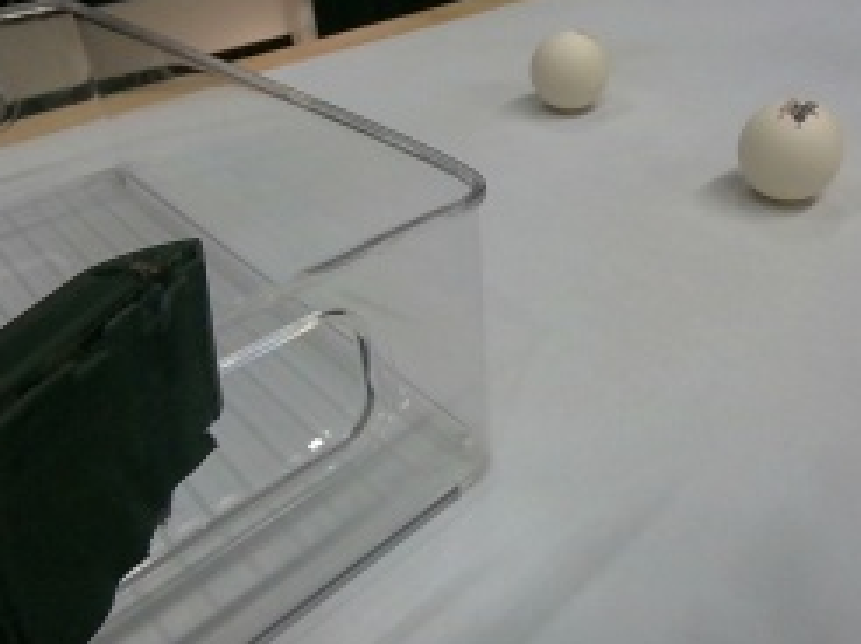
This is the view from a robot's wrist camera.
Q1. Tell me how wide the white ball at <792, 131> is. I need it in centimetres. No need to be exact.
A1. 4

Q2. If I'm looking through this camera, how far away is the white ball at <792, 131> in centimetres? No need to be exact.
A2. 29

